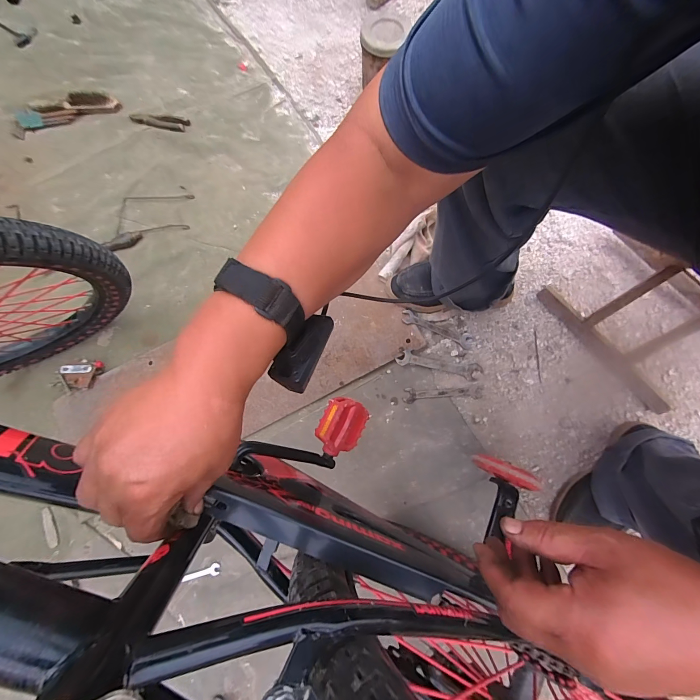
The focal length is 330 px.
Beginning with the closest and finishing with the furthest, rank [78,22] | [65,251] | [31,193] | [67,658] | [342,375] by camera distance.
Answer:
[67,658], [65,251], [342,375], [31,193], [78,22]

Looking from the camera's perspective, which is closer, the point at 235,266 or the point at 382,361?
the point at 235,266

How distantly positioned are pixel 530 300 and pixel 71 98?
127.9 cm

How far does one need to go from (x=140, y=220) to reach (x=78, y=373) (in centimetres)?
39.4

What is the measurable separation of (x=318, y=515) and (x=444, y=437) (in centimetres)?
38.9

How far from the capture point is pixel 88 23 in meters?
1.00

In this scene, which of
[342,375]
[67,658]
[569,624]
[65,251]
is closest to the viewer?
[67,658]

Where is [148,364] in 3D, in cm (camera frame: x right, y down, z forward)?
(-41.8, 2.9, 67.6)

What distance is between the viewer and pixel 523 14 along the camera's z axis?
141mm

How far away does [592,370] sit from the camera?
0.66 metres

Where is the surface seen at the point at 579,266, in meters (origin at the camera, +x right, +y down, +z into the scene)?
(0.511, -0.185, 0.724)

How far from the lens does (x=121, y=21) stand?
3.264ft

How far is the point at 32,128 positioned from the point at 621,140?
131.8 centimetres

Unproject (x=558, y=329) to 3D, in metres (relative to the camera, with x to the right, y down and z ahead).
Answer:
(0.437, -0.043, 0.682)

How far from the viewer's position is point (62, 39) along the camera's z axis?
992 millimetres

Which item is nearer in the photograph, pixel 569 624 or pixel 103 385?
pixel 569 624

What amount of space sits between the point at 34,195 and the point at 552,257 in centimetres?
127.7

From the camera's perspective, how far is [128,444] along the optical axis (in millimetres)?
207

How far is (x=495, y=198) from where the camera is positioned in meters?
0.35

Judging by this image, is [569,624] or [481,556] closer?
[569,624]

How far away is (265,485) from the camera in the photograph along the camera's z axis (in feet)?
1.08

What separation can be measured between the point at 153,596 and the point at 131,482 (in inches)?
2.71

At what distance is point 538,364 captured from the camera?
0.67m
